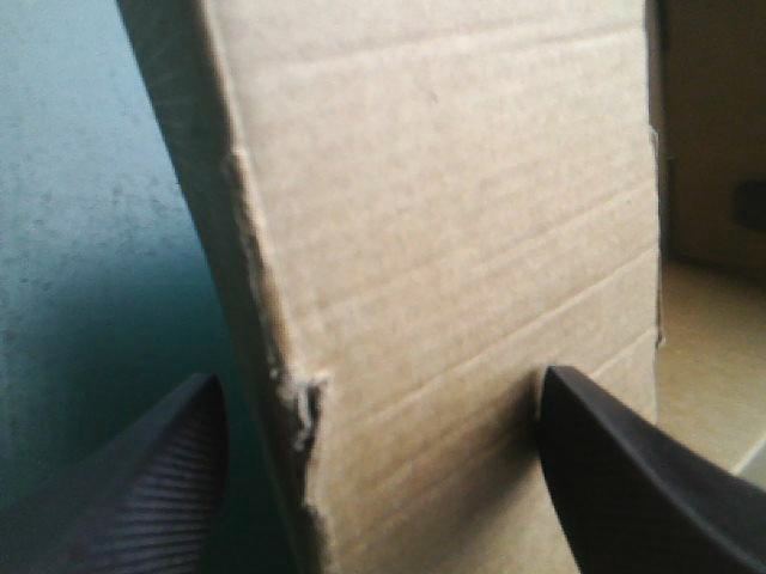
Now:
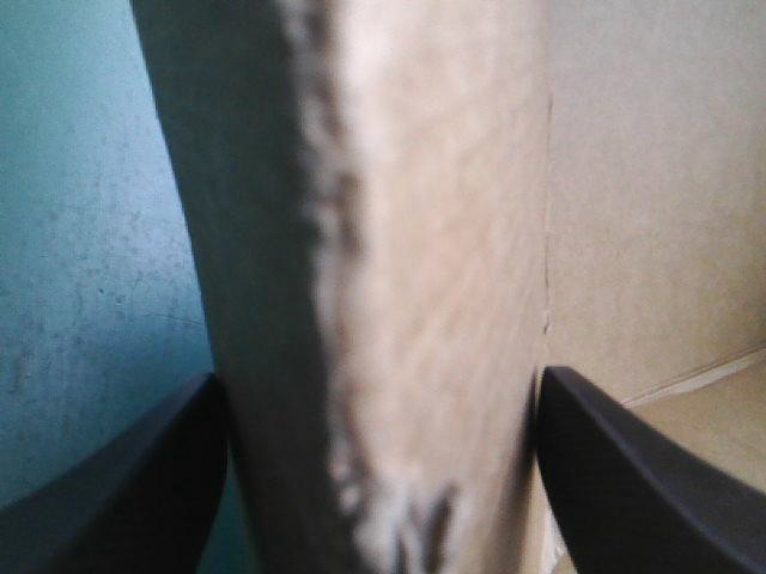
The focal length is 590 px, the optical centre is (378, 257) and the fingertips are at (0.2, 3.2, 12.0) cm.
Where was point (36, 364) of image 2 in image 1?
out of view
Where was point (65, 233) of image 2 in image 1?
out of view
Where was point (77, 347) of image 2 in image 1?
[9, 343]
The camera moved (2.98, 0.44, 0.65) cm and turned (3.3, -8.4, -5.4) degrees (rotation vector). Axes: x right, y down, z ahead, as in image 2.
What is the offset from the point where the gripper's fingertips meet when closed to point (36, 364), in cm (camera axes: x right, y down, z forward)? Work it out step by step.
Match in image 1: out of view, so can't triangulate
Depth ≈ 29.0 cm
Right of the camera ≈ -16.6 cm
Down from the camera ≈ 5.2 cm
From the fingertips = (right, down, depth) − fingertips = (-16.6, 5.2, 29.0) − (0.2, 3.2, 12.0) = (-16.8, 2.0, 17.0) cm
Between the fingers? no
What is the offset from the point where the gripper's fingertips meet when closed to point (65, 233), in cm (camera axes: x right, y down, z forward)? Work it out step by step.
Match in image 1: out of view, so can't triangulate
Depth ≈ 31.0 cm
Right of the camera ≈ -16.2 cm
Down from the camera ≈ -1.2 cm
From the fingertips = (right, down, depth) − fingertips = (-16.2, -1.2, 31.0) − (0.2, 3.2, 12.0) = (-16.4, -4.4, 19.0) cm
Between the fingers? no
